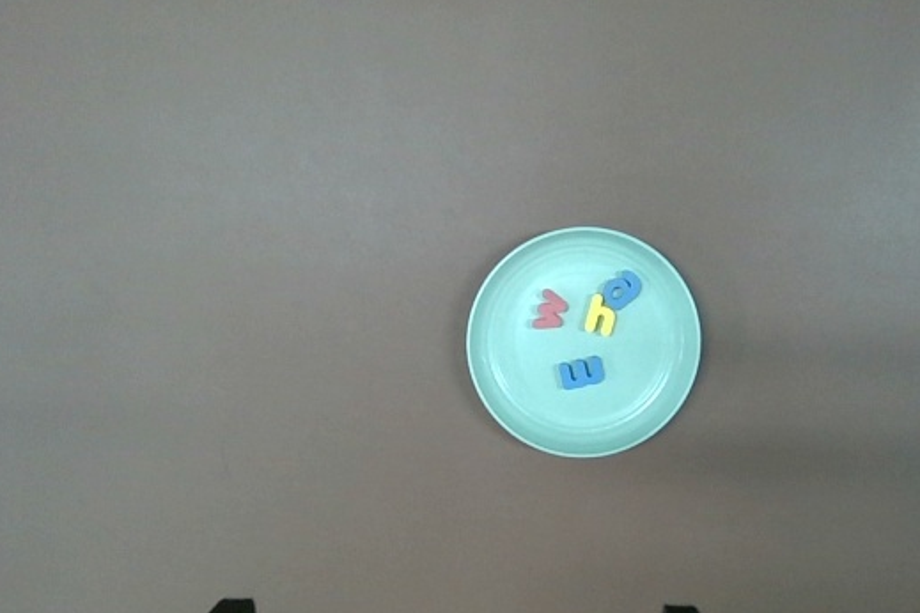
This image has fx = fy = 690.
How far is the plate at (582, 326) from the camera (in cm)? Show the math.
Real size ≈ 20.0 cm
Opposite edges: (467, 341), (701, 341)
Apparent size = 701 - 467 = 234 px
Depth = focal length · real size / apparent size = 690 · 20.0 / 234 = 59.0 cm
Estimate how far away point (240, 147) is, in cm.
60.4
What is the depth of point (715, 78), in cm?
56.7
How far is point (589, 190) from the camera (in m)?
0.59
